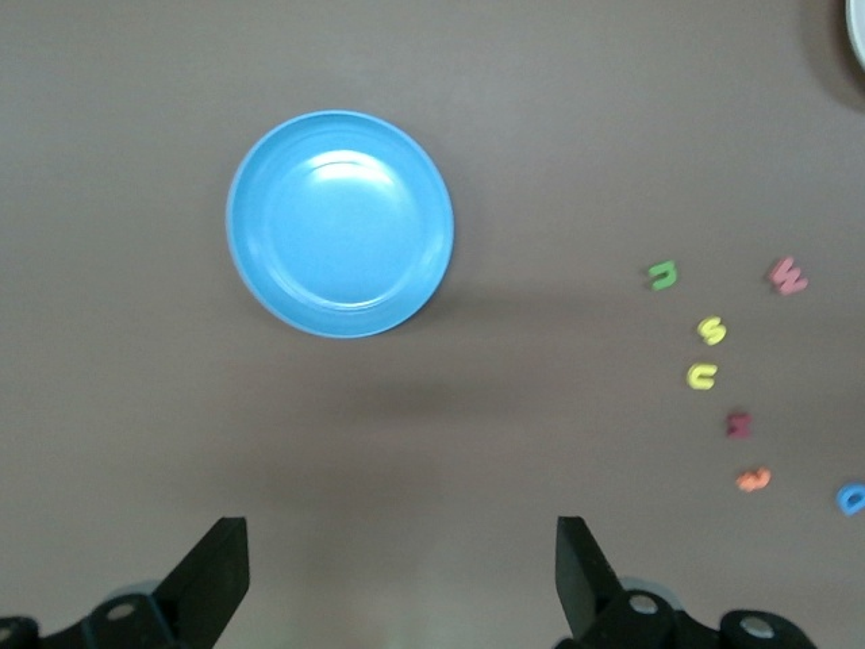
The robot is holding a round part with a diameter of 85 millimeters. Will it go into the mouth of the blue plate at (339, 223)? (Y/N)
Y.
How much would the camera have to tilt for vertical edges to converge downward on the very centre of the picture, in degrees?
14°.
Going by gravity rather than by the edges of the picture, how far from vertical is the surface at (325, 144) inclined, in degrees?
76°.
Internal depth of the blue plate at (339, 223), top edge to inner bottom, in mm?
21 millimeters.
